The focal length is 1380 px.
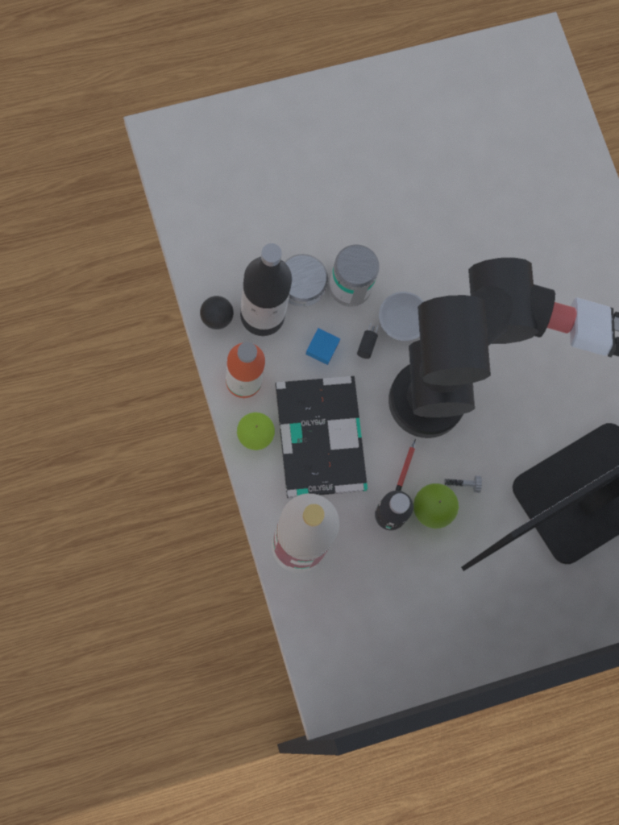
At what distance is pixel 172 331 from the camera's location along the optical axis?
121.82 inches

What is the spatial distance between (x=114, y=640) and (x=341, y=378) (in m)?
0.941

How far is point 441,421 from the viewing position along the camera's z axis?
2283mm

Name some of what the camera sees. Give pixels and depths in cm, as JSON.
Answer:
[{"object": "can", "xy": [306, 279], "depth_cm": 232.3}]

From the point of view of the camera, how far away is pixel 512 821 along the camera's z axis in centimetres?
289.8

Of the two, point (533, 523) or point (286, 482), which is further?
point (286, 482)

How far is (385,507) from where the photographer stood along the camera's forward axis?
2.186 meters

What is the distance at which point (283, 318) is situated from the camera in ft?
7.532

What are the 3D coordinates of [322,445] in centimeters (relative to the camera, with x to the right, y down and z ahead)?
(2.2, 5.5, 227.9)

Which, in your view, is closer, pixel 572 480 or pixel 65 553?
pixel 572 480

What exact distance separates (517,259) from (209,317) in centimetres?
52.7

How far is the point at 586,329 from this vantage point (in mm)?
2069

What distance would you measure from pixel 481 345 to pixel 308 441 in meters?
0.441

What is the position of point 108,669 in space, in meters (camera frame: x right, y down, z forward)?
(-0.424, 0.542, 2.907)

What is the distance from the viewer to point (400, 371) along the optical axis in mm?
2302

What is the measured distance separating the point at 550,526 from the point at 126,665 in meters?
1.064

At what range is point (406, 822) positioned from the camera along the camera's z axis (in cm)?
288.1
